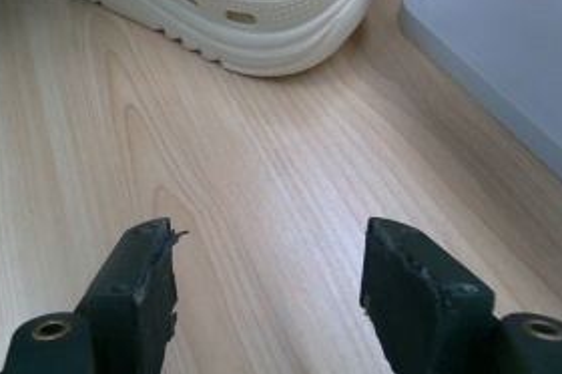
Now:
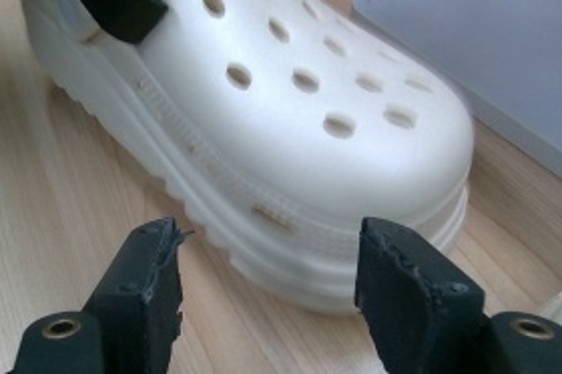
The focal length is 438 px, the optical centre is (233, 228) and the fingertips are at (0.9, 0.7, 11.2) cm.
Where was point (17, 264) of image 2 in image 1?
[15, 256]
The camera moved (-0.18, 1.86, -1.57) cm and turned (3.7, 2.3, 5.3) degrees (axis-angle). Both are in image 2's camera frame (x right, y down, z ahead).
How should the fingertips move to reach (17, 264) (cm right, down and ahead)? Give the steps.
In image 1: (15, 256)
Lens distortion: small
Without the rotation = (15, 256) rotated by (-3.7, -2.3, -5.3) degrees = (-4, 307)
Shift in y = 307 - 264 = 43 px
Pixels from centre = 307 - 228 = 79 px
Depth = (focal length × move down - pixels from centre × move ahead) / shift = (438 × 1.86 - 79 × (-1.57)) / 43 = (814.68 - (-124.03)) / 43 = 938.71 / 43 = 21.8 cm
Right of the camera = (x - centre x) × depth / focal length = (17 - 233) × 21.8 / 438 = -10.8 cm
Down from the camera = (y - centre y) × depth / focal length = (264 - 228) × 21.8 / 438 = 1.8 cm
Offset = (right, down, depth) - fingertips = (-10.8, 1.8, 21.8) - (0.9, 0.7, 11.2) = (-11.7, 1.1, 10.6) cm
Would closing now pinch that exact spot? no
